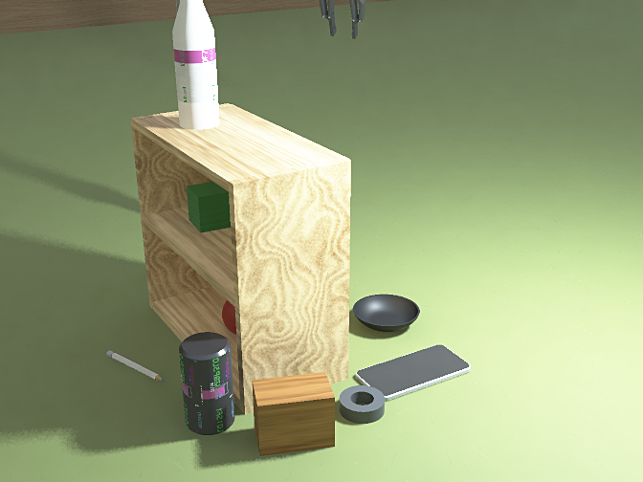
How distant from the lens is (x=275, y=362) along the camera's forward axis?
1068 mm

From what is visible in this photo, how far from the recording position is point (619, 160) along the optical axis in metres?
2.081

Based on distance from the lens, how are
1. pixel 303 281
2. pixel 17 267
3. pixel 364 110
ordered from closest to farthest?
pixel 303 281 < pixel 17 267 < pixel 364 110

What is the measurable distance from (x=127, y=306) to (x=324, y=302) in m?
0.439

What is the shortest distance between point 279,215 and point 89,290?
571 millimetres

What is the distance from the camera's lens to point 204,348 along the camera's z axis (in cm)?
99.6

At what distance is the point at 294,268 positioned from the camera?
1030 millimetres

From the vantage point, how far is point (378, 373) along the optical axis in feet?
3.770

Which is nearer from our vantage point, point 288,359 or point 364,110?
point 288,359

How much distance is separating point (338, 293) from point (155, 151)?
1.292 ft

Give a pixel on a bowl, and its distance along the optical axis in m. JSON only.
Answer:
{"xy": [386, 312], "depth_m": 1.324}

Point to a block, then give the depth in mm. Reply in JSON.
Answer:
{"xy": [294, 413], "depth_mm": 977}

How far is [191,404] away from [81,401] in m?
0.192

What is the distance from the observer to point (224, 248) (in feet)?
3.795

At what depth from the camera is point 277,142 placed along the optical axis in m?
1.095

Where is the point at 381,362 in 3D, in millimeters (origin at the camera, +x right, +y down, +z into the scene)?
(89, 181, 1175)

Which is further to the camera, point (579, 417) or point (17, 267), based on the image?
point (17, 267)

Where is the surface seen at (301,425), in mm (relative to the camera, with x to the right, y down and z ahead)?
(-25, 230, 986)

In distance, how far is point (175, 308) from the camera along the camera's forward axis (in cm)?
131.9
